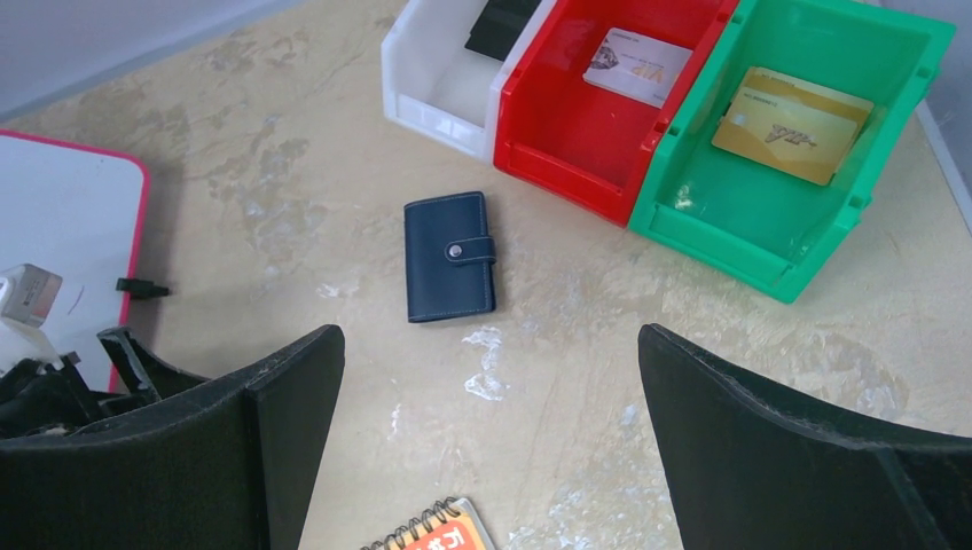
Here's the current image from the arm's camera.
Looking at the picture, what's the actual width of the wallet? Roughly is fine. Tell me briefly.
79 millimetres

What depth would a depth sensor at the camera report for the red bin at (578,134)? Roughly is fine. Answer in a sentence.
Its depth is about 421 millimetres.

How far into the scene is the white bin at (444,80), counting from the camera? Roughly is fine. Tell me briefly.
Approximately 474 millimetres.

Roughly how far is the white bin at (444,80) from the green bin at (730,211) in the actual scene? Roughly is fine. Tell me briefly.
approx 284 millimetres

